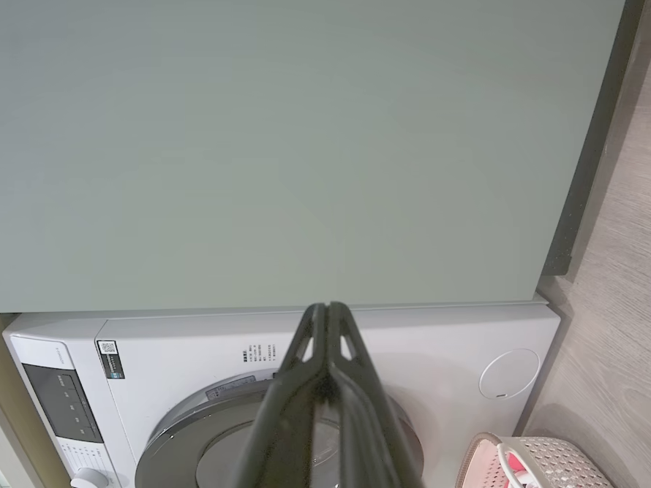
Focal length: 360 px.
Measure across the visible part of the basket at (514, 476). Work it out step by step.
Real size: about 23.9 cm
Opposite edges: (458, 476), (604, 476)
Size in pixels = 604 - 458 = 146 px
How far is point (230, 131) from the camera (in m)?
0.411
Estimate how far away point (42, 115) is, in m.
0.375
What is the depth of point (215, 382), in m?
0.547
